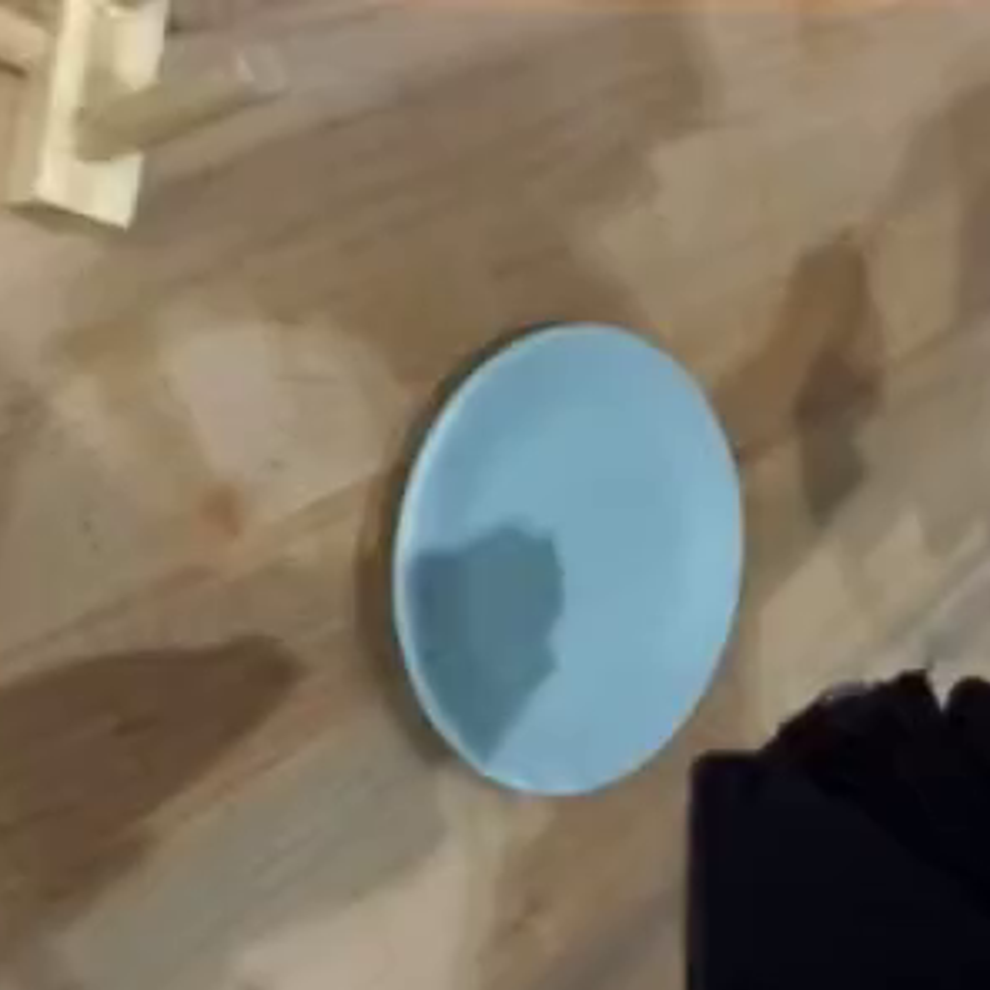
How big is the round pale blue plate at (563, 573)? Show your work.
Real span ~ 11.2 cm
Edge pixels: (566, 329), (566, 794)
Span in the image = 794 - 329 = 465 px
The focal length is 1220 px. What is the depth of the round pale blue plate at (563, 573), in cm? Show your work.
Distance = focal length * real span / span in the image = 1220 * 11.2 / 465 = 29.4 cm
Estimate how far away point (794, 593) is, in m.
0.374
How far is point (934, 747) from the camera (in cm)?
17.2
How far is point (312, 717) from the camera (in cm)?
25.4
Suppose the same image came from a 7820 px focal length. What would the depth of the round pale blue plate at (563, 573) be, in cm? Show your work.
Distance = focal length * real span / span in the image = 7820 * 11.2 / 465 = 188.4 cm
